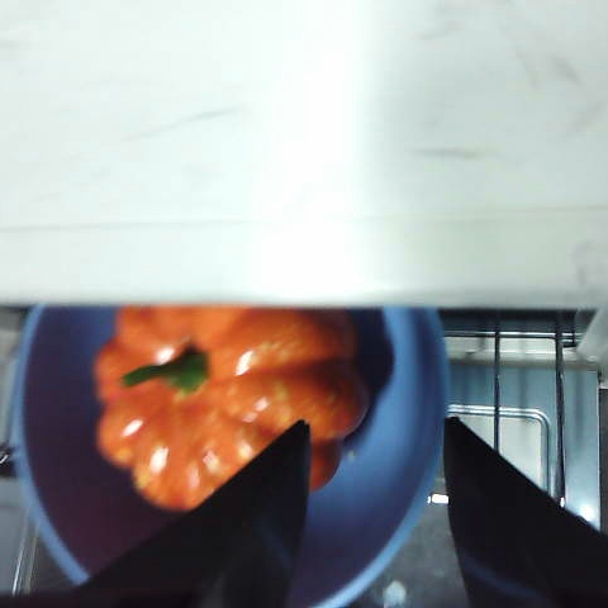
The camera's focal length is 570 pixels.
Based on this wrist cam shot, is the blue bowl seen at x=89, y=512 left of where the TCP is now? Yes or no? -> yes
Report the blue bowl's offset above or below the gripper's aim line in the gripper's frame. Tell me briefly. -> Around 54 mm down, I think.
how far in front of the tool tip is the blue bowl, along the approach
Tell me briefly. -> That'd be 39 mm.
